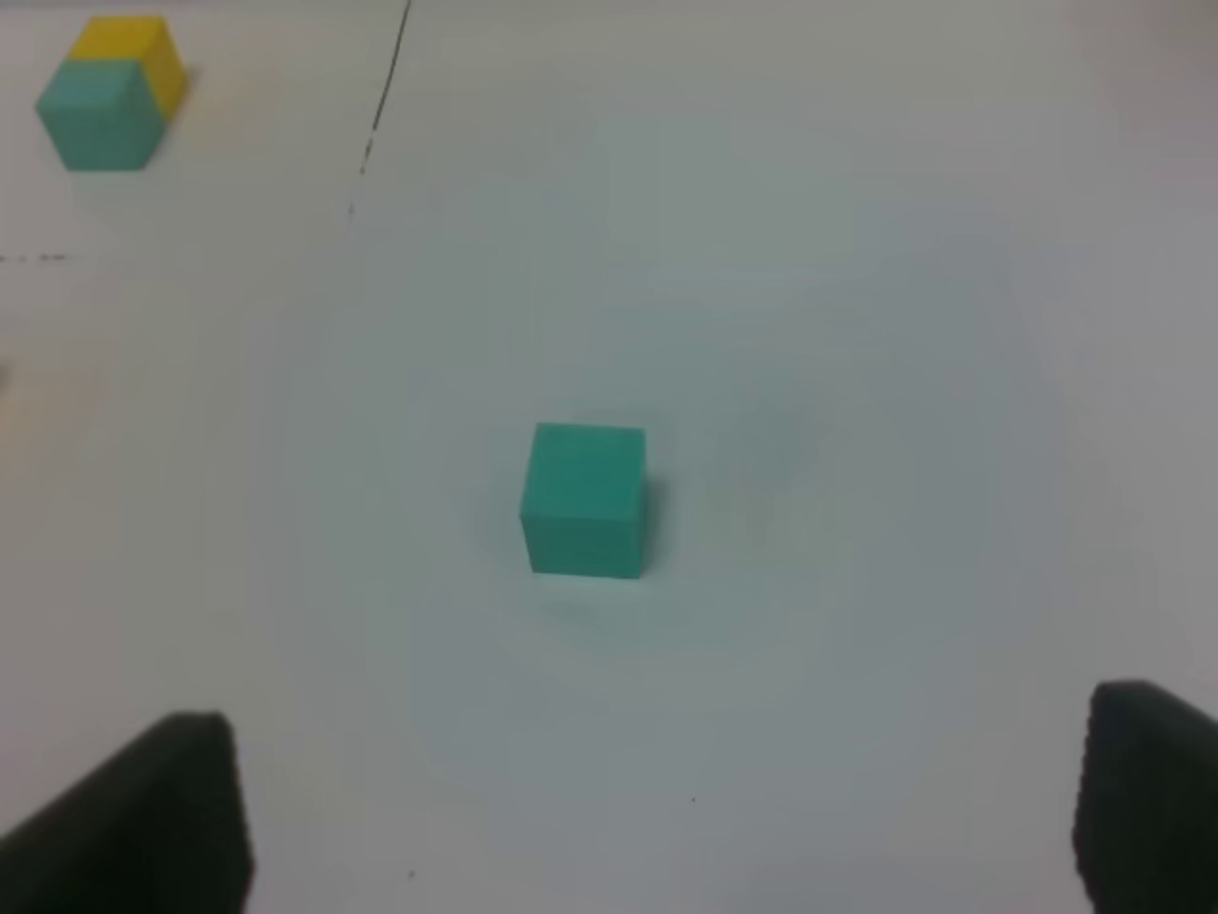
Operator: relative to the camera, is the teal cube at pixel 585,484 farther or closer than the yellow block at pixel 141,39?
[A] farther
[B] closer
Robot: [B] closer
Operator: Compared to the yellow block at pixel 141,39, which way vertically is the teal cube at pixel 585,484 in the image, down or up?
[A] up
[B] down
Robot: [B] down
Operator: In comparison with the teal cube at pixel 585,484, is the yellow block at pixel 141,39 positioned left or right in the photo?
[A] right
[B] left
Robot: [B] left
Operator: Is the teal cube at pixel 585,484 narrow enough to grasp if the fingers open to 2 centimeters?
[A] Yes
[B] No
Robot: [B] No
